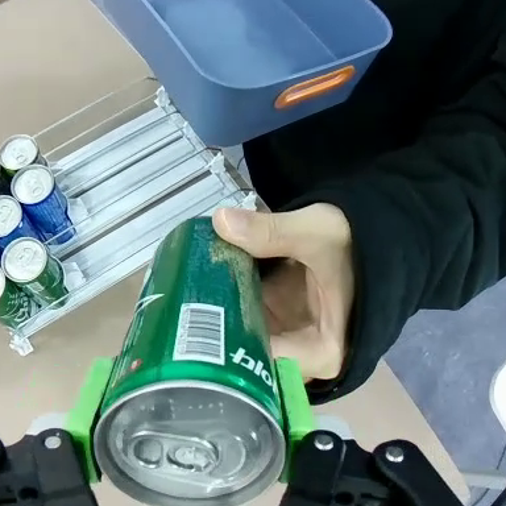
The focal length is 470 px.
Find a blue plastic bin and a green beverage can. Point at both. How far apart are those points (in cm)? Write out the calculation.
Blue plastic bin: at (252, 29), depth: about 46.6 cm
Green beverage can: at (190, 440), depth: about 10.6 cm
Gap in the image plane: about 29.0 cm
Depth gap = 46.6 - 10.6 = 36.0 cm
Straight-line distance = sqrt(gap in the image plane^2 + depth gap^2) = sqrt(29.0^2 + 36.0^2) = 46.2 cm
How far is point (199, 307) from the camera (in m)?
0.130
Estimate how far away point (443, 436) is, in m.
1.364
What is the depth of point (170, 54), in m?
0.369
